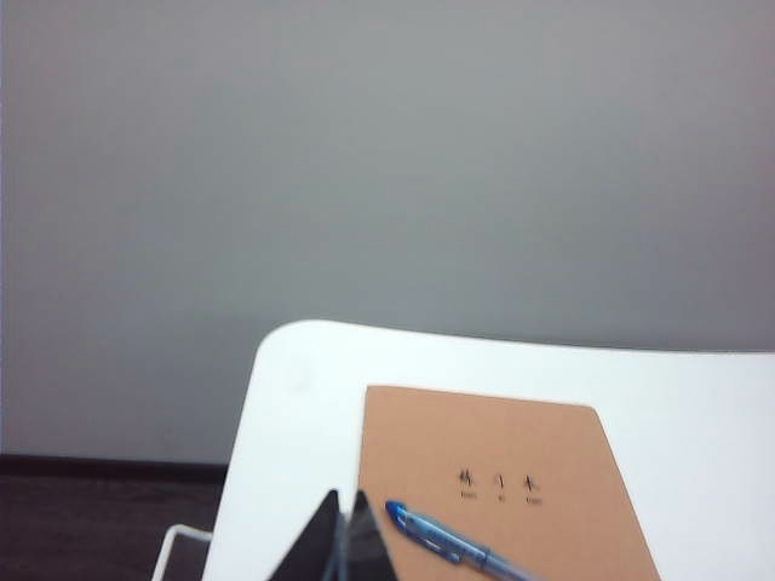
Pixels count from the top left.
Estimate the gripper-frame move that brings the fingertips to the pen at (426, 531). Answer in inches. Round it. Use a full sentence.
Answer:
The hand-frame displacement from the fingertips to the pen at (426, 531) is 1 in to the right, 8 in down and 6 in forward.
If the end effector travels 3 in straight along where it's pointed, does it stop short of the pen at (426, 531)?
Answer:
yes
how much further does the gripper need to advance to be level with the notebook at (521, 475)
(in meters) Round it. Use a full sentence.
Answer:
Along where the gripper points, the separation between its tips and the notebook at (521, 475) is 0.20 m.
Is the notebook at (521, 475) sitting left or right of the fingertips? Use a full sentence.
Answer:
The notebook at (521, 475) is positioned to the gripper's right.
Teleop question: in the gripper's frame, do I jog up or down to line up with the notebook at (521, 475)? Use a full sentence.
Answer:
For pointing at the notebook at (521, 475), the required vertical shift in the end effector's frame is down.
